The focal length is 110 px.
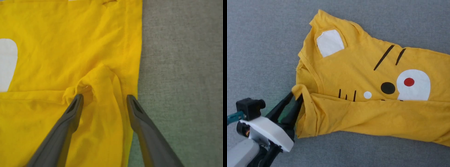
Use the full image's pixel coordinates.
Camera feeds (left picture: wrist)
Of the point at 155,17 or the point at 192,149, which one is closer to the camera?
the point at 192,149

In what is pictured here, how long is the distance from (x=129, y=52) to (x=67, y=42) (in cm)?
6.9

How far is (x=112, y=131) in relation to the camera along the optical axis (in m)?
0.100

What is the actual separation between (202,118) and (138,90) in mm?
59

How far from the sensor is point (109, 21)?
120mm

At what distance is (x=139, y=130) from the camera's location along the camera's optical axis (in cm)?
7.5

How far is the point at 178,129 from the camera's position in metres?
0.101

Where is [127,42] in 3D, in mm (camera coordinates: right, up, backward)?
(16, 42, -117)

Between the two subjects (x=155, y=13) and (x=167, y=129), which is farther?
(x=155, y=13)

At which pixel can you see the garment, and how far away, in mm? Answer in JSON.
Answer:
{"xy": [98, 76], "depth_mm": 99}

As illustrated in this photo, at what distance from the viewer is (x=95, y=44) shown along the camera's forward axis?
4.63 inches

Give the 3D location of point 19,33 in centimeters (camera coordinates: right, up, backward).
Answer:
(-11.7, 6.5, -13.6)

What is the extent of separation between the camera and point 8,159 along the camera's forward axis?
10.6 cm

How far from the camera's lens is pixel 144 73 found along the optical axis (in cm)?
11.1

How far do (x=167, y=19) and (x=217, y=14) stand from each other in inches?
2.03

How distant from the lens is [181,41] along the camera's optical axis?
0.114 metres

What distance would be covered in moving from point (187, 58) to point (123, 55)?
2.36 inches
